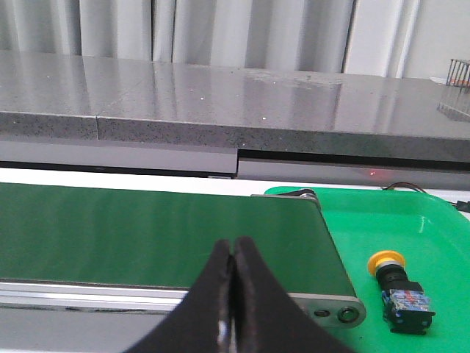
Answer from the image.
- the button offset from the jaw tips along pointing direction (centimetres): 18.2
- the green conveyor belt offset from the jaw tips along pointing direction (centimetres): 19.2
- left-right and up-down from the gripper axis to the button (centimetres): right 15.2, down 15.6
- the green conveyor belt lateral side vs the fingertips: left
